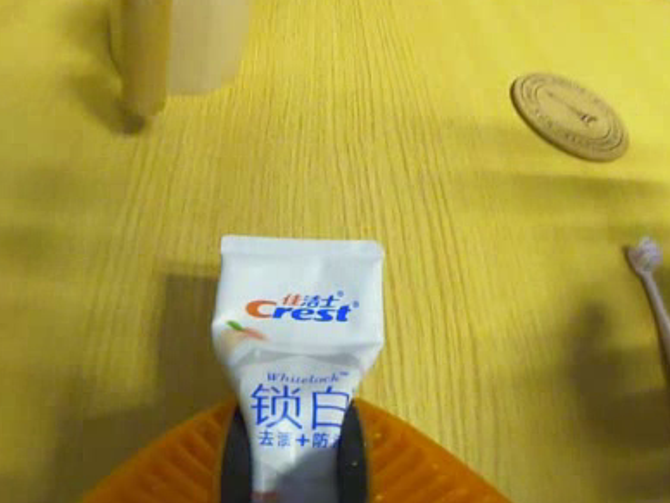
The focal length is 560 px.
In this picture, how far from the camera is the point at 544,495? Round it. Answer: 19 centimetres
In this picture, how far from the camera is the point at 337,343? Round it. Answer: 14 centimetres
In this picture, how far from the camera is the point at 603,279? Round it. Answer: 26 centimetres
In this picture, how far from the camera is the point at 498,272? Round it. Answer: 25 centimetres
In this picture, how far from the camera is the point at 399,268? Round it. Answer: 24 centimetres
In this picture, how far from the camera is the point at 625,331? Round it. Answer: 25 centimetres
